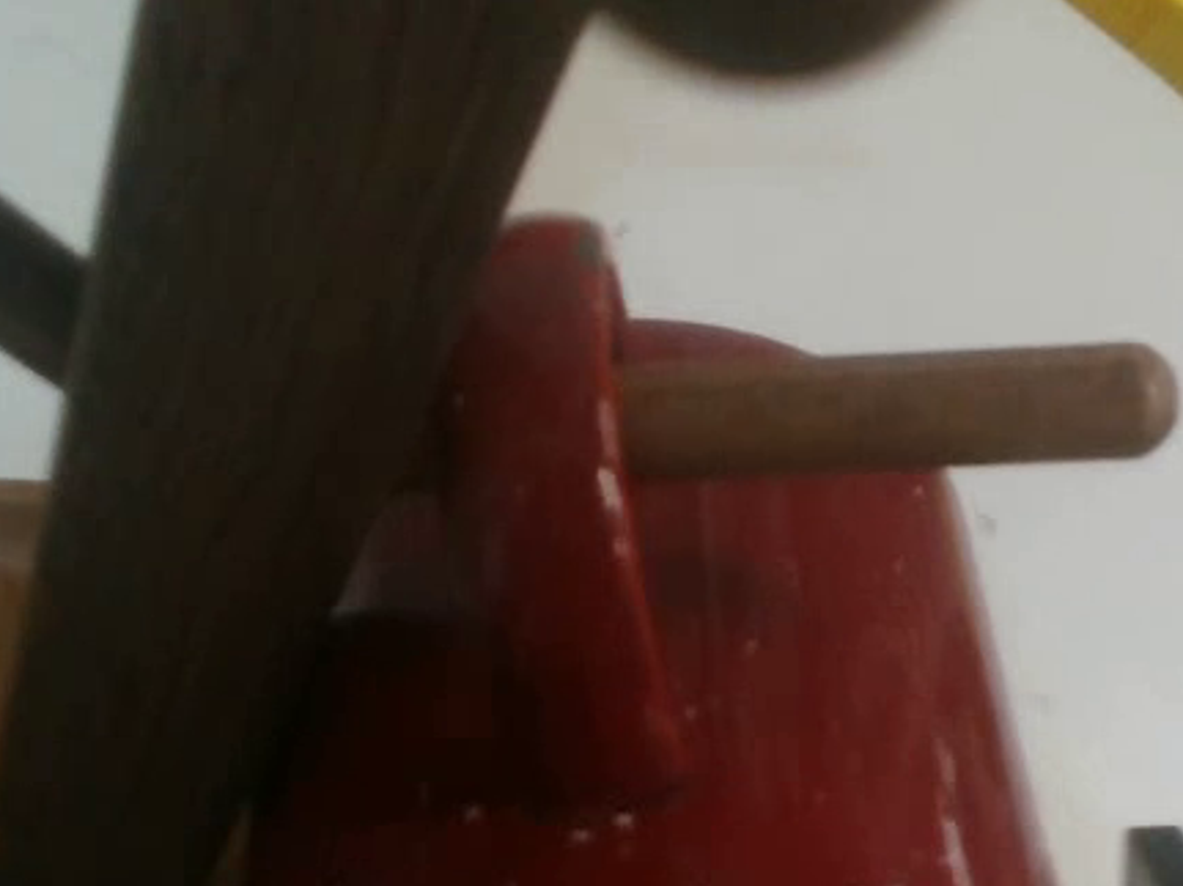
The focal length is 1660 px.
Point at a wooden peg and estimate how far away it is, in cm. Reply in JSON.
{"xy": [918, 410], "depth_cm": 13.0}
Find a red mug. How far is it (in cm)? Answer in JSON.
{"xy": [701, 816], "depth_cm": 12.8}
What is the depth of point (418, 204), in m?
0.108
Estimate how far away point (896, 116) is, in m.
0.455
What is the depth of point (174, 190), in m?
0.107
